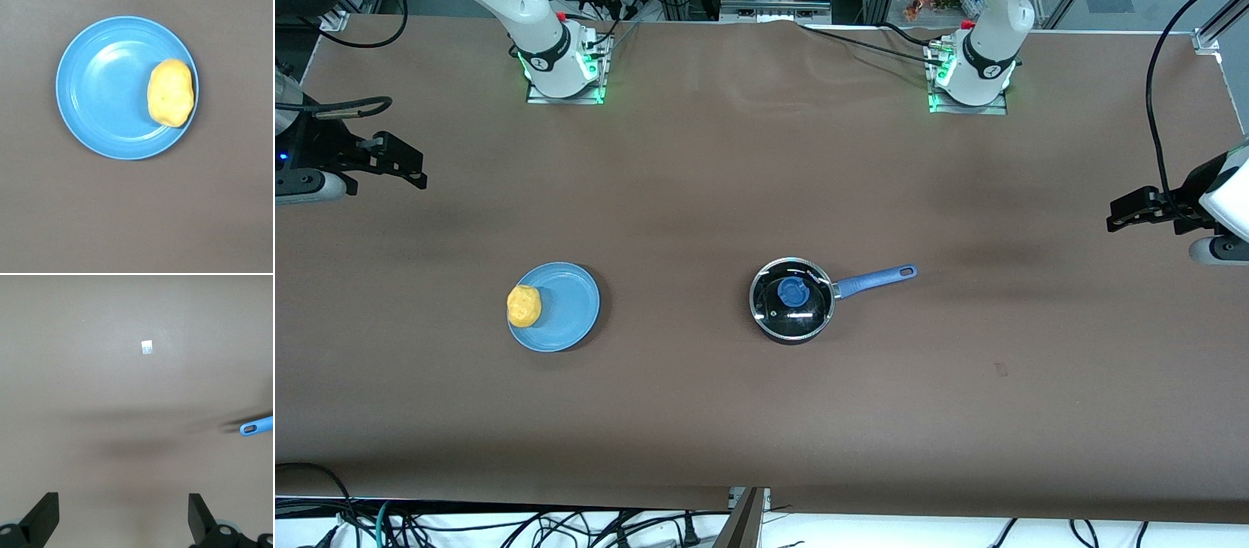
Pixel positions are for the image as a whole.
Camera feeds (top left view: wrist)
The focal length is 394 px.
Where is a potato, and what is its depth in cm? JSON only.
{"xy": [170, 92], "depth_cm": 52.1}
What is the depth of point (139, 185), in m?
0.59
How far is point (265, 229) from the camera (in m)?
0.60
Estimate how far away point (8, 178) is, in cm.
59.4
